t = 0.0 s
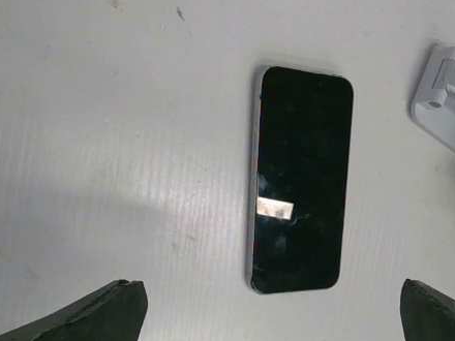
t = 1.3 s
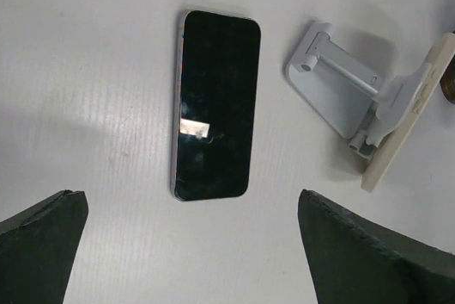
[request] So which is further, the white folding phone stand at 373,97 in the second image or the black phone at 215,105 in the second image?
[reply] white folding phone stand
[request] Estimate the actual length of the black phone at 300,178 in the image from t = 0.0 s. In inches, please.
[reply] 5.6
